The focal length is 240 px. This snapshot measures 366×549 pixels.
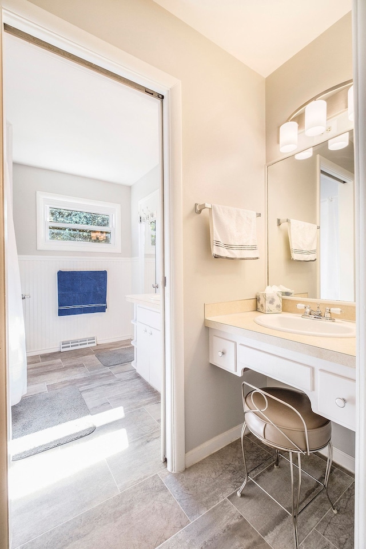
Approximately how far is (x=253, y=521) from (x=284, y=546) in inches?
5.6

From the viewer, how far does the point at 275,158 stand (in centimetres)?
178

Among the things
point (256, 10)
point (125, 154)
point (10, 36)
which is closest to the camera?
point (10, 36)

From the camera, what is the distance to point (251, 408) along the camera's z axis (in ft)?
3.76

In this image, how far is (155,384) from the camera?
90.7 inches

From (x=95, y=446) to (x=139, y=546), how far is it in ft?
2.43

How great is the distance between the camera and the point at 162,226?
1.41 meters

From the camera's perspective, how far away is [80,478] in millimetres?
1365

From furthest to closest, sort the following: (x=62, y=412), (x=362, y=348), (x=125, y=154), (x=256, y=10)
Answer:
(x=125, y=154), (x=62, y=412), (x=256, y=10), (x=362, y=348)

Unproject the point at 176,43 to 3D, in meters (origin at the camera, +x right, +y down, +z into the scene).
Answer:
(-0.03, -1.30, 1.36)

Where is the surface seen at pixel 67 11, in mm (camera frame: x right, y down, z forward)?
(-498, -1135, 1040)

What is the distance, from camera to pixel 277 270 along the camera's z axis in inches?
72.0

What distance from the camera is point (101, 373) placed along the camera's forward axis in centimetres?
273

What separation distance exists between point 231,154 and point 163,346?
4.38ft

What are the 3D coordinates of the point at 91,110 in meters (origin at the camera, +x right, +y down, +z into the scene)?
(-0.82, -1.47, 2.16)

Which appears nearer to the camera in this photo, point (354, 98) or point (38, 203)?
point (354, 98)

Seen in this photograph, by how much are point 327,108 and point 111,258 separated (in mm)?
3317

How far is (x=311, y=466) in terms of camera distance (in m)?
1.41

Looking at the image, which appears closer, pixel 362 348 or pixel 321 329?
pixel 362 348

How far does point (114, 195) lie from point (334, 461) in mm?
4070

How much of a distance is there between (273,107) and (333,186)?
0.80m

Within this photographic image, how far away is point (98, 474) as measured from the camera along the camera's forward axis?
1.39 m
